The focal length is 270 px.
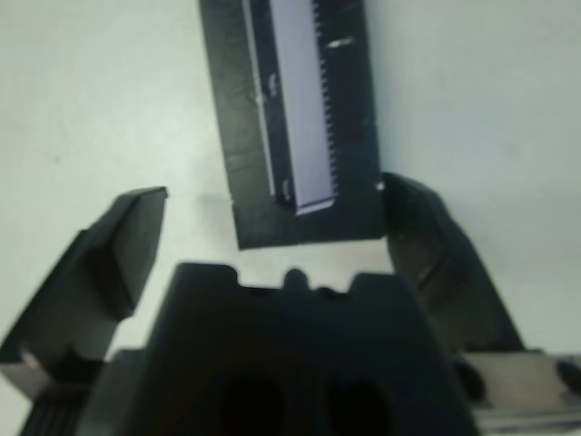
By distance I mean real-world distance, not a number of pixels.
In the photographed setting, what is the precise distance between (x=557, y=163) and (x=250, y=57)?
118mm

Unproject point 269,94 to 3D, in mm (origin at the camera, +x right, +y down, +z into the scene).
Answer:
(-2, -40, 86)

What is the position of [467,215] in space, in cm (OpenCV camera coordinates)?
(7.7, -0.1, 10.7)

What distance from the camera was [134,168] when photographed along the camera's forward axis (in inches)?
5.34

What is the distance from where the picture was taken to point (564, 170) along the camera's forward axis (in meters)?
0.097

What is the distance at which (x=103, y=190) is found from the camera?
141 millimetres

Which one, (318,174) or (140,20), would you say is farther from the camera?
(140,20)

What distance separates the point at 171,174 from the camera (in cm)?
13.2

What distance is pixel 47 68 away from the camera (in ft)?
0.452

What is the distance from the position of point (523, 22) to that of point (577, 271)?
0.097m

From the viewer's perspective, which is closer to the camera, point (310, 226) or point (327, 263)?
point (310, 226)

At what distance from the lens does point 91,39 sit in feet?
0.428

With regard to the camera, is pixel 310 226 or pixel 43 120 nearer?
pixel 310 226

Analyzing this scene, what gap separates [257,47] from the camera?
3.31 inches

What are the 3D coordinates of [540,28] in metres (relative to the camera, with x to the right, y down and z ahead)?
(0.096, -0.069, 0.091)

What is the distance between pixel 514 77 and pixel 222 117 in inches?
4.23

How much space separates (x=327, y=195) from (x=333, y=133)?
2.0 cm

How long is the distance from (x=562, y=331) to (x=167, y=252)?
17.9 centimetres

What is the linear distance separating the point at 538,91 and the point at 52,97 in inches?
8.66

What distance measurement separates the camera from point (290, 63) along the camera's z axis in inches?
3.27

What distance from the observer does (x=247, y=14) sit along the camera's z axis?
85mm
